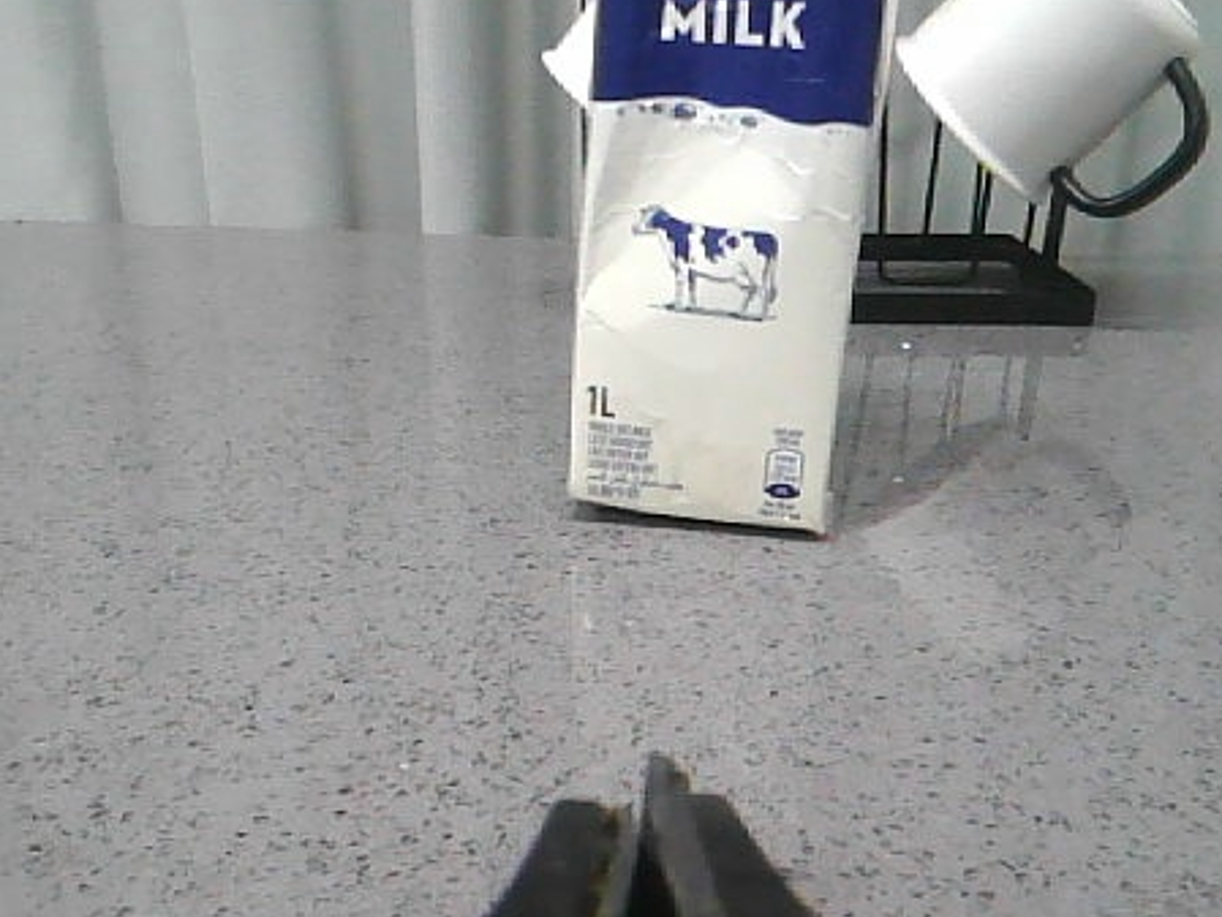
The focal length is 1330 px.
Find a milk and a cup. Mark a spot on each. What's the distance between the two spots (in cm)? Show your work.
Milk: pixel (730, 91), depth ≈ 32.8 cm
Cup: pixel (1032, 72), depth ≈ 52.1 cm
Gap in the image plane ≈ 15.2 cm
Depth gap = 52.1 - 32.8 = 19.3 cm
Total distance = √(gap in the image plane² + depth gap²) = √(15.2² + 19.3²) = 24.6 cm
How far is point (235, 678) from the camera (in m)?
0.299
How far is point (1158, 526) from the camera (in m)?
0.387
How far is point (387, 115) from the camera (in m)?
0.733
